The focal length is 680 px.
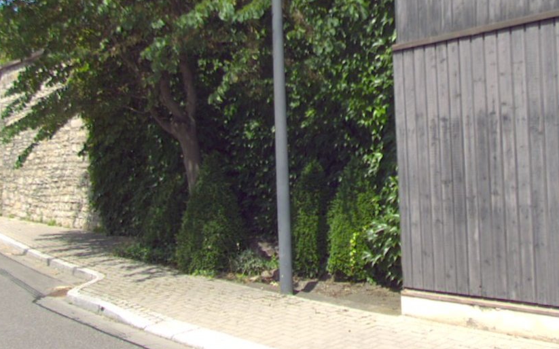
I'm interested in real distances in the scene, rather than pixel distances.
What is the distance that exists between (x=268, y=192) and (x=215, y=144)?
1288mm

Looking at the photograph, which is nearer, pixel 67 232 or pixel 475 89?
pixel 475 89

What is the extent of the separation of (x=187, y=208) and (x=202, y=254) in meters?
1.63

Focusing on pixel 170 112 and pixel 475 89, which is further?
pixel 170 112

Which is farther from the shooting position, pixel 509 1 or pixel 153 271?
pixel 153 271

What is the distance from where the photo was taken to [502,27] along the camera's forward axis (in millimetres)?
5430

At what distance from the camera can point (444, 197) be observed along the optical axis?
5837 millimetres

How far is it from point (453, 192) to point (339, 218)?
8.96 feet

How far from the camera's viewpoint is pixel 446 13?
599cm

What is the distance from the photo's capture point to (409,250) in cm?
764

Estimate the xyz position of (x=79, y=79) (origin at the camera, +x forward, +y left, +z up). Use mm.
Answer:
(12828, 3720, 1741)

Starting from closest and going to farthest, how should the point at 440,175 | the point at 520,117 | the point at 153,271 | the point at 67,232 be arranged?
the point at 520,117 → the point at 440,175 → the point at 153,271 → the point at 67,232

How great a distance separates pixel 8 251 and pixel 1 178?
6749 millimetres

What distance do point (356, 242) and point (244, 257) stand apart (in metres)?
1.78

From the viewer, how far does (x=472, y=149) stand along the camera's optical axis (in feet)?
18.8

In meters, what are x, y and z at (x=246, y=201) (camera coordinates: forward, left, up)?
(10.91, 0.52, -0.41)

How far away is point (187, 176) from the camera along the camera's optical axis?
411 inches

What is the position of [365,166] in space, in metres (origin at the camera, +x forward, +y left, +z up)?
(8.73, -1.12, 0.10)

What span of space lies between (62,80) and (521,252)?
31.6ft

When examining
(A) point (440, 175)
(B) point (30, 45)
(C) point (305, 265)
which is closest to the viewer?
(A) point (440, 175)

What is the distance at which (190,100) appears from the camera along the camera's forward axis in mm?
11242

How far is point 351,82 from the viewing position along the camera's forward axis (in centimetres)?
967

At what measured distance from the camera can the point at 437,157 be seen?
19.6 ft
